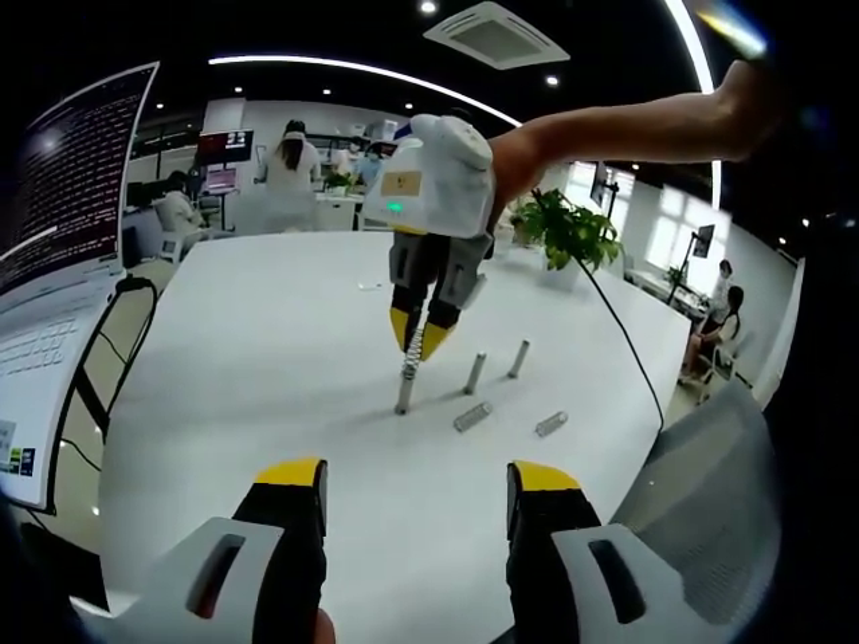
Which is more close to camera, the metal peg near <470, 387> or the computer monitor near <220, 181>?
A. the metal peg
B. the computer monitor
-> A. the metal peg
